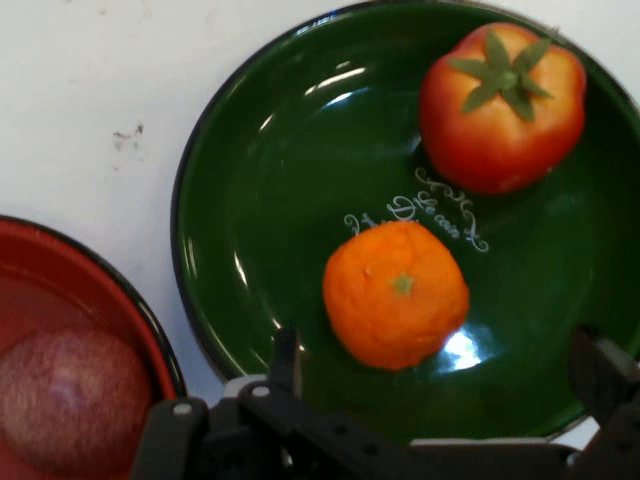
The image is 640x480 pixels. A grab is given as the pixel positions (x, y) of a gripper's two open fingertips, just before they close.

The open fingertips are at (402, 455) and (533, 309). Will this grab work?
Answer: No

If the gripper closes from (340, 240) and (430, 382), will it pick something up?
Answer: Yes

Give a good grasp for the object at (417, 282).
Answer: [[301, 292], [488, 316]]

